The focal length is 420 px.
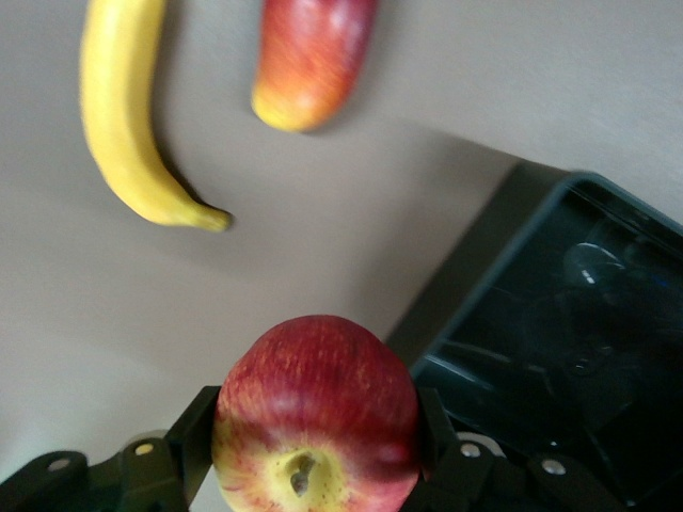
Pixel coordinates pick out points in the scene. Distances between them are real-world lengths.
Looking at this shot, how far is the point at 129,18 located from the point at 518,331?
0.360m

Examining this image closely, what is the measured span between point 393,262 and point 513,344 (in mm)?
126

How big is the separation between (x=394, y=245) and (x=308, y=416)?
0.222 m

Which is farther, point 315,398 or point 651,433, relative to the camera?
point 651,433

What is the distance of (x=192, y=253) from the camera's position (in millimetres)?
355

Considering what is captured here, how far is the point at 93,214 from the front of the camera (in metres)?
0.352

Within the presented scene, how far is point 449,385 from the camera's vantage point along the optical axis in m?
0.373

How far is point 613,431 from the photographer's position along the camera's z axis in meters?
0.371

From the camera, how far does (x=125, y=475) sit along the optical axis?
0.326 feet

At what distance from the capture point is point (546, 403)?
369mm

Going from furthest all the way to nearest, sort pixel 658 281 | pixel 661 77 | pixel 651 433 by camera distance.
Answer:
pixel 651 433
pixel 658 281
pixel 661 77

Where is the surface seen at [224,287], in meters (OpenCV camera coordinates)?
(-0.106, 0.024, 0.364)

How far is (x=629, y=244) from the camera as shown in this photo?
0.305 m

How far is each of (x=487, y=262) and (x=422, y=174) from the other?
10.2 centimetres

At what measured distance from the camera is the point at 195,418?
131 millimetres

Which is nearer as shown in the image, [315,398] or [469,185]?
[315,398]

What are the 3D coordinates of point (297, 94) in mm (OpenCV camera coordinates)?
(-28, -98, 243)

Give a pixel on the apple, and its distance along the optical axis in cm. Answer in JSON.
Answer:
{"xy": [319, 395], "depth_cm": 12.3}
